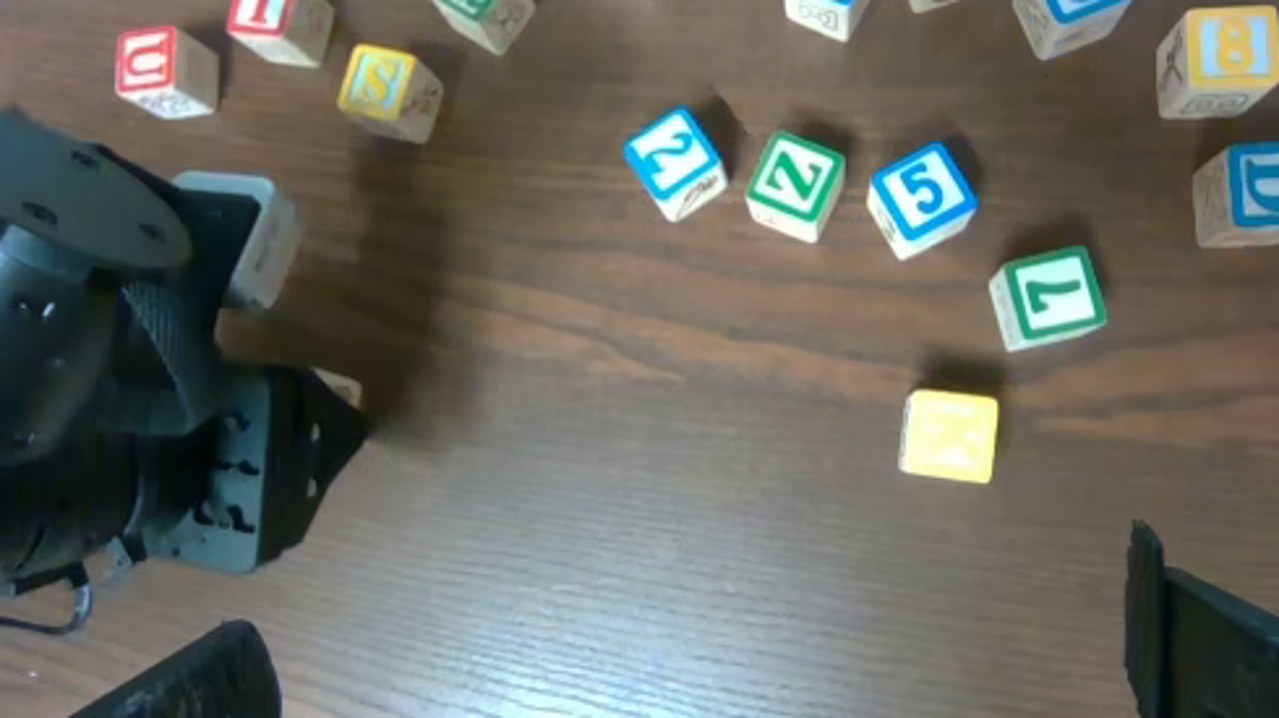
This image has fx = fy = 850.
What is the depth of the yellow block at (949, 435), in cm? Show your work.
Real size ≈ 3.2 cm
Edge pixels: (905, 430), (996, 442)
Apparent size = √((996 − 905)² + (442 − 430)²) = 92 px
Depth = focal length × real size ÷ apparent size = 850 × 3.2 ÷ 92 = 29.6 cm
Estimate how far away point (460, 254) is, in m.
0.38
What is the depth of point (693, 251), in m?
0.36
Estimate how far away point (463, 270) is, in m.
0.38
